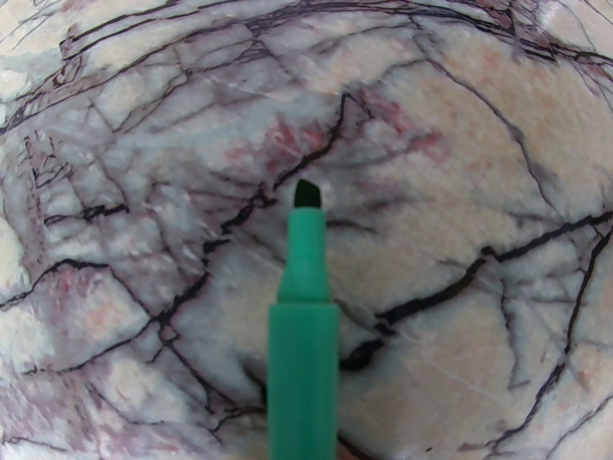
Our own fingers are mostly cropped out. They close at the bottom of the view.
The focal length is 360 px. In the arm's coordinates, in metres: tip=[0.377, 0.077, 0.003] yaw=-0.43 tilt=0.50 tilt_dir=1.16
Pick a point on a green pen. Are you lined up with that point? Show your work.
Green pen: at (303, 369)
Going straight down, the gripper lands at: (311, 449)
Offset right in the image ≈ -0.002 m
Offset up in the image ≈ 0.031 m
Image right, in the arm's axes = (cos(yaw), sin(yaw)) = (cos(-0.43), sin(-0.43)) = (0.909, -0.417)
Image up, in the arm's axes = (-sin(yaw), cos(yaw)) = (0.417, 0.909)
Move = offset right × image right + offset up × image up = -0.002 × (0.909, -0.417) + 0.031 × (0.417, 0.909) = (0.011, 0.029) m
Target = tip + move = (0.377, 0.077) + (0.011, 0.029) = (0.388, 0.106) m
Distance to move = √(0.011² + 0.029²) = 0.031 m
Lined up (within 0.02 m)? 0.031 ≥ 0.02, so no
